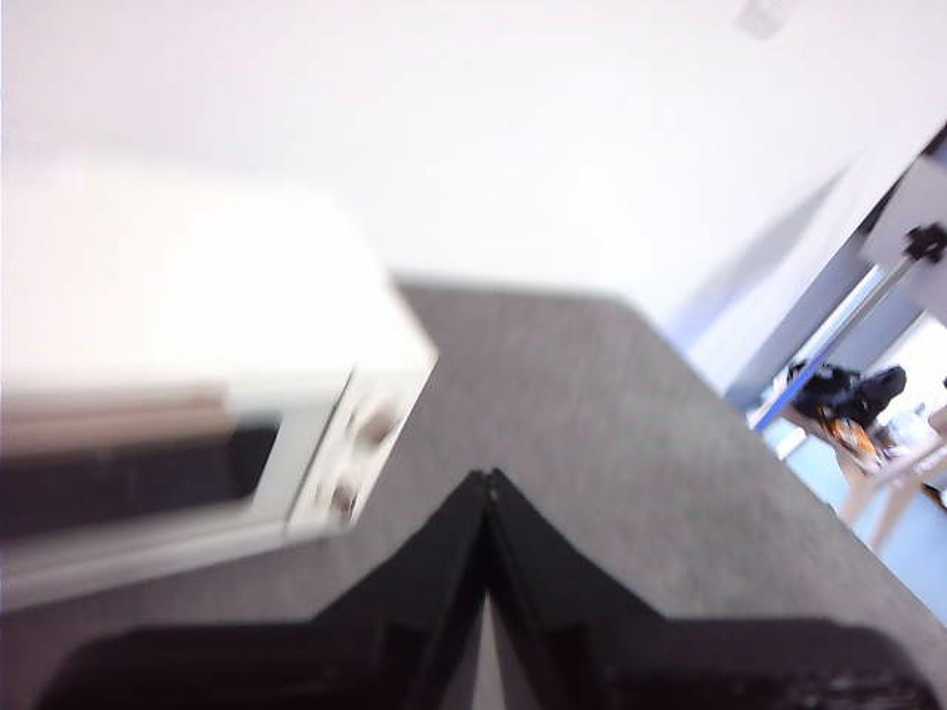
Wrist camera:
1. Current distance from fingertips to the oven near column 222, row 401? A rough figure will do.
Distance from the fingertips to the oven near column 222, row 401: 12 in.
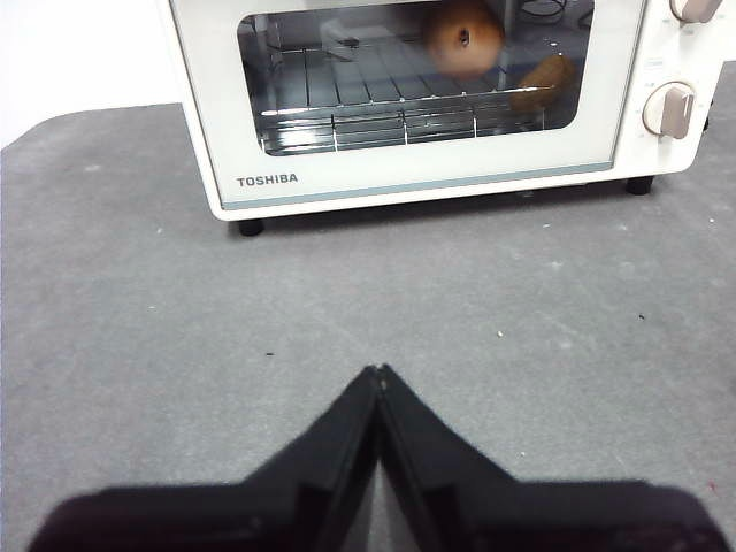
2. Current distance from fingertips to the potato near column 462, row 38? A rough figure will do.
Distance from the fingertips to the potato near column 462, row 38: 11 in.
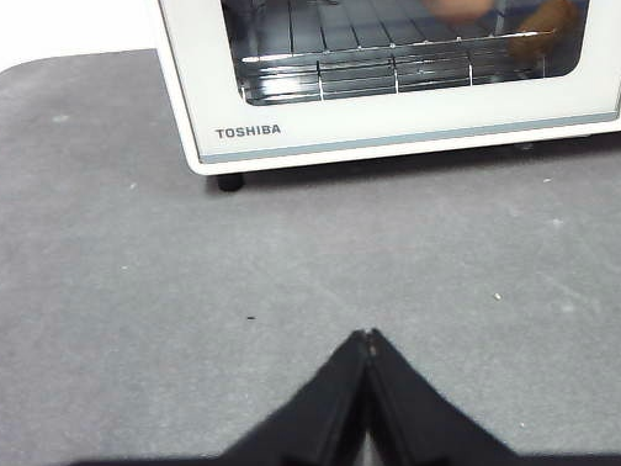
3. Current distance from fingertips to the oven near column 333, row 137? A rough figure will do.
Distance from the fingertips to the oven near column 333, row 137: 11 in.
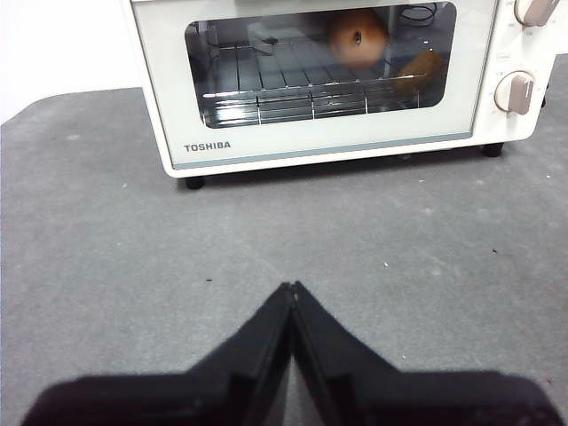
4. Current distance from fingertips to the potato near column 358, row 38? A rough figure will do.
Distance from the fingertips to the potato near column 358, row 38: 11 in.
